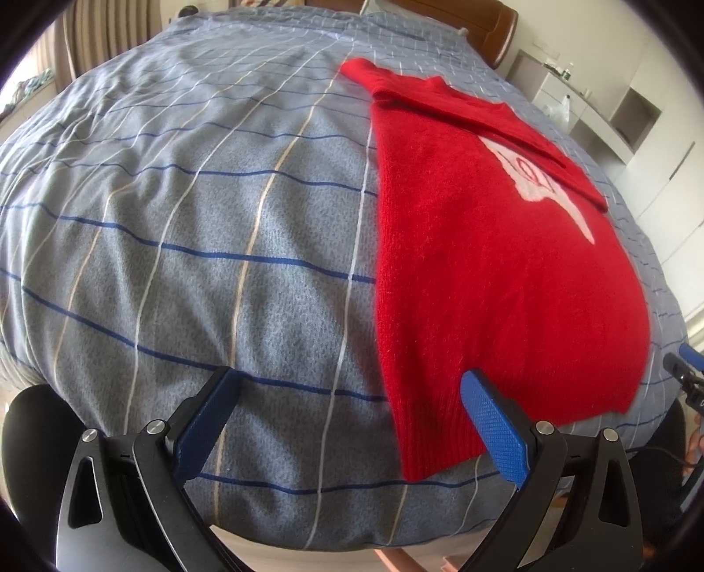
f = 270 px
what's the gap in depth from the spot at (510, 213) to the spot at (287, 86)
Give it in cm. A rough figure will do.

6 centimetres

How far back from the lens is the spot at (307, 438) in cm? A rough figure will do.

9 centimetres

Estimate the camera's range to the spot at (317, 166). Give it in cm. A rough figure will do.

15 centimetres

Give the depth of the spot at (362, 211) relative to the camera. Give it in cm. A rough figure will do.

14 centimetres

